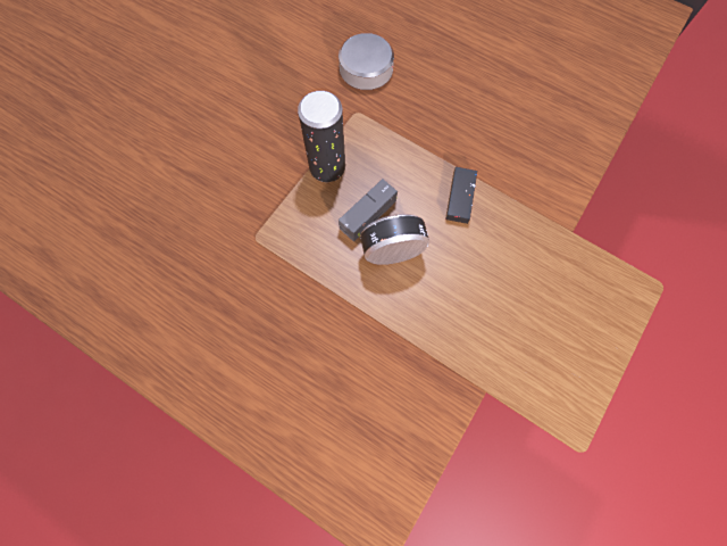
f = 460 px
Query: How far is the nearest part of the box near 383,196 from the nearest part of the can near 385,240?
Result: 1.3 centimetres
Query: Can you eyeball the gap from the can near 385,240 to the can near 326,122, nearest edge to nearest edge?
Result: 10.7 centimetres
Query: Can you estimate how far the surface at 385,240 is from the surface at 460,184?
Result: 17.0 centimetres
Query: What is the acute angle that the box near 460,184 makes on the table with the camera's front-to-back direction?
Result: 11 degrees
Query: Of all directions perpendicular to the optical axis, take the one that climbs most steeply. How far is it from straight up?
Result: 71 degrees
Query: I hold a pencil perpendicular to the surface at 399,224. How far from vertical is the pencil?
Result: 4 degrees
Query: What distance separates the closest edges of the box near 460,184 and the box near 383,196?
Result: 7.2 centimetres
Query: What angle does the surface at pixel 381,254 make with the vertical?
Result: 0 degrees
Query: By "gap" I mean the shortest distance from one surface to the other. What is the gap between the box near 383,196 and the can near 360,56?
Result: 17.4 centimetres
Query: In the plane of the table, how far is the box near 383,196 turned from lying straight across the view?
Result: 46 degrees
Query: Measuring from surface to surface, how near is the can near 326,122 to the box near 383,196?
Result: 5.4 centimetres
